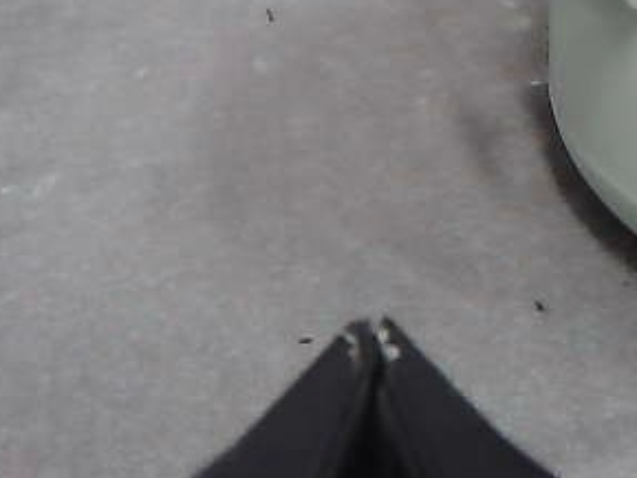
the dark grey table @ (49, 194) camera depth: 15.9 in
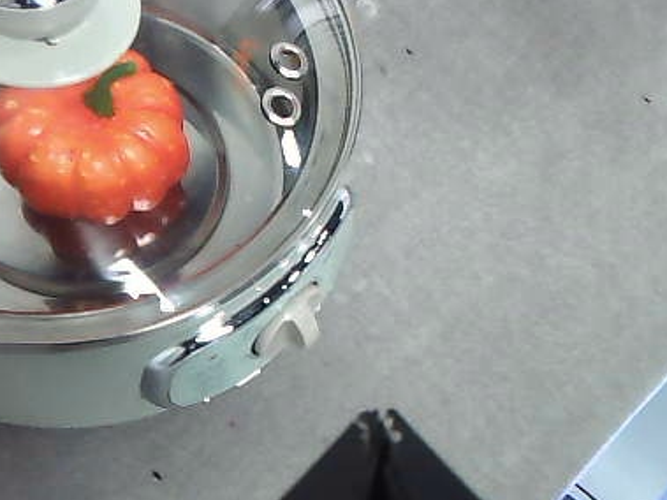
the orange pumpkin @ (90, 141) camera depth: 13.6 in
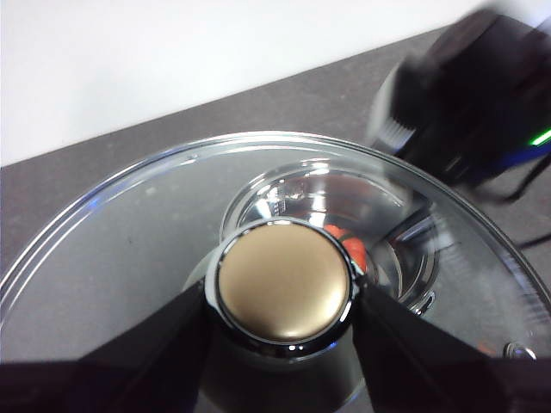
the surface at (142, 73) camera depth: 29.6 in
